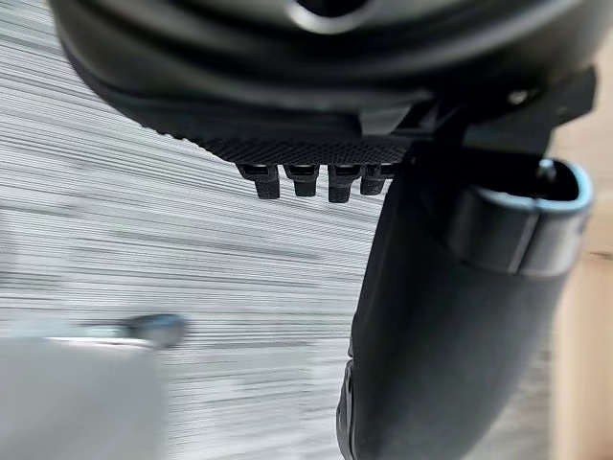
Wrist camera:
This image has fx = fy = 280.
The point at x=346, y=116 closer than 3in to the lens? yes
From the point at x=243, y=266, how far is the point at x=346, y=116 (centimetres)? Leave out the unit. 60.5
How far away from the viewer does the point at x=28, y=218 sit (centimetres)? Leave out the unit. 46.3
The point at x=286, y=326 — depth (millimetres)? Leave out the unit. 663
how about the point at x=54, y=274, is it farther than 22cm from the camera yes
